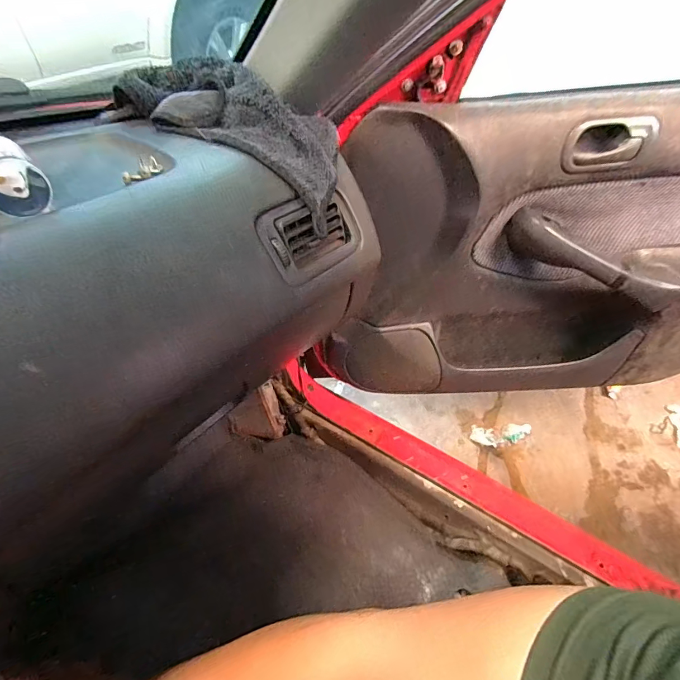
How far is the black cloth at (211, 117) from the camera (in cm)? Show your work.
Opposite edges: (122, 75), (334, 195)
Physical size: about 25.4 cm
Size in pixels = sqrt((334 - 122)^2 + (195 - 75)^2) = 244 px
Focal length: about 410 px
Distance = focal length * physical size / size in pixels = 410 * 25.4 / 244 = 42.7 cm
